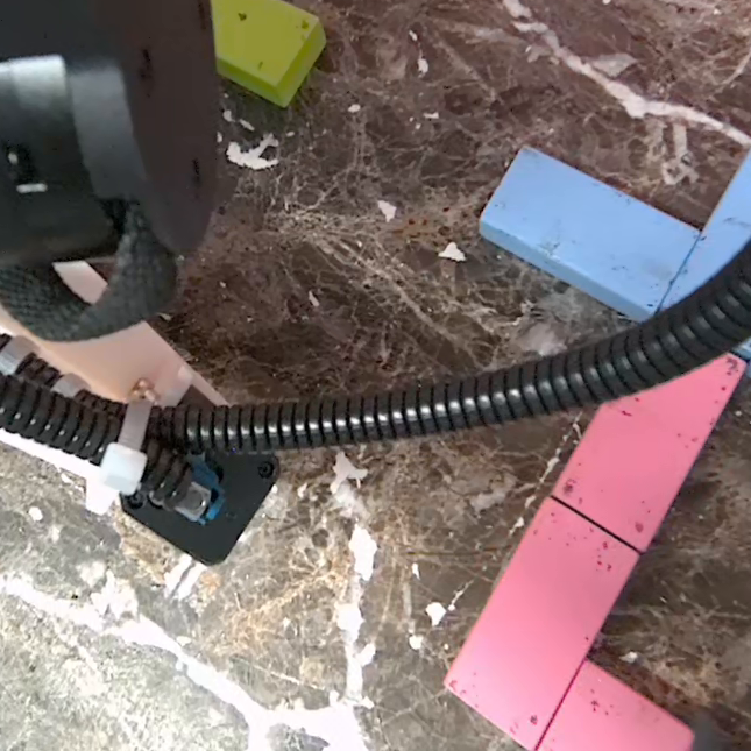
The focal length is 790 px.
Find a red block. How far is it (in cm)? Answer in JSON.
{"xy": [568, 567], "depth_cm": 22.7}
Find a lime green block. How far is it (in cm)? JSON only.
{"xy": [266, 34], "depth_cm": 29.5}
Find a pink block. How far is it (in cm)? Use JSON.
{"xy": [615, 742], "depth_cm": 21.4}
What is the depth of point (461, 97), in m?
0.29
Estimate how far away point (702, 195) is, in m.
0.26
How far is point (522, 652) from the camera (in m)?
0.22
